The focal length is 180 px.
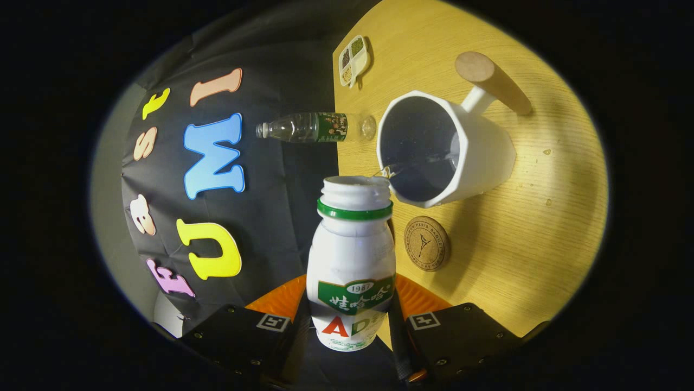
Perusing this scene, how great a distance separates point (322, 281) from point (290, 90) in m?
0.752

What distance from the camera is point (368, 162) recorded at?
0.363 m

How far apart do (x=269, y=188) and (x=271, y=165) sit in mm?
94

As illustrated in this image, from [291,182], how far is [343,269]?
573mm

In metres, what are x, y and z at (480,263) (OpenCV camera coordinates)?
(0.152, 0.083, 0.160)

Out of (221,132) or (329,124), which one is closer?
(329,124)

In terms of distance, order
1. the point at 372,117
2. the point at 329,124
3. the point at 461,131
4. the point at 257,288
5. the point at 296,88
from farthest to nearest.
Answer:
the point at 257,288 → the point at 296,88 → the point at 372,117 → the point at 329,124 → the point at 461,131

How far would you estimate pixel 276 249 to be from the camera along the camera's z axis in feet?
2.034

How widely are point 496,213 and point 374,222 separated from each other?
0.146 metres

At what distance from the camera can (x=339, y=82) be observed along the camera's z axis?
0.404m

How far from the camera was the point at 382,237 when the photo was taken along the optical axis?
93 mm

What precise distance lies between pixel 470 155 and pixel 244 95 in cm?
79.3

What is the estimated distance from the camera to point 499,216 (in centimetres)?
13.5

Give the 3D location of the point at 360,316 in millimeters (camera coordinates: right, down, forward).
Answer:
(5, 83, 91)

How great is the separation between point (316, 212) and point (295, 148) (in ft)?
0.910

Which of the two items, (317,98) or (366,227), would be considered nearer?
(366,227)

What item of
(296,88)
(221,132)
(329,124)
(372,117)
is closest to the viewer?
(329,124)

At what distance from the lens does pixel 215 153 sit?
0.500m

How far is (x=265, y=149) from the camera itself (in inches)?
21.99

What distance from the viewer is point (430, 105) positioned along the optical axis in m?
0.086

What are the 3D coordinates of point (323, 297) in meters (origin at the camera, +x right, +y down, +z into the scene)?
(-0.017, 0.065, 0.091)

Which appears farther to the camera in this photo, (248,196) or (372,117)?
(248,196)

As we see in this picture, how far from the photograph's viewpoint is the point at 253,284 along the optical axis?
0.606 metres
